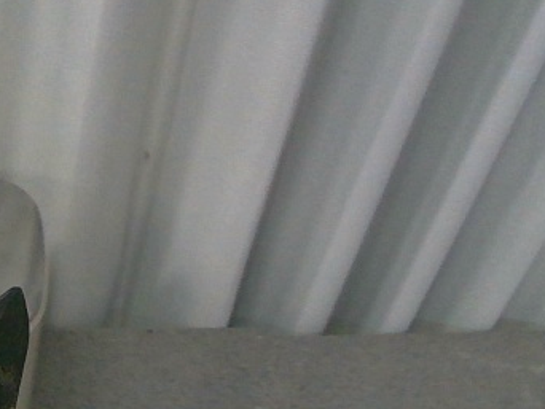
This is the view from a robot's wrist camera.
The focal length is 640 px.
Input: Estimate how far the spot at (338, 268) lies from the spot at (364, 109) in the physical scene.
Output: 16 centimeters
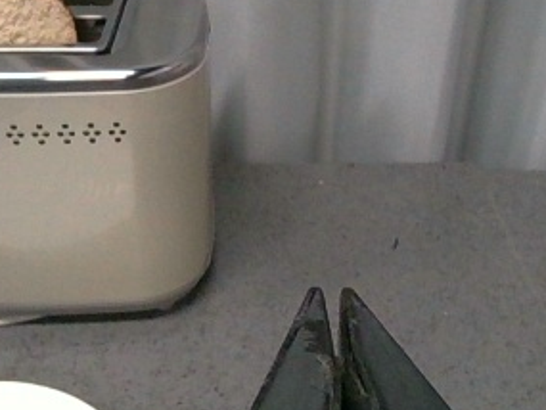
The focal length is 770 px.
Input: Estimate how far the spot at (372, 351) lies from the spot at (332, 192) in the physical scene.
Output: 54 centimeters
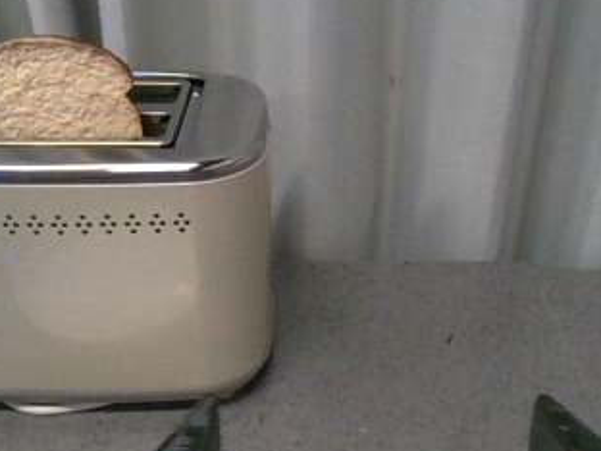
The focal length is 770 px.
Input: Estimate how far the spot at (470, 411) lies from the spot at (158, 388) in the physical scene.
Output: 21 centimeters
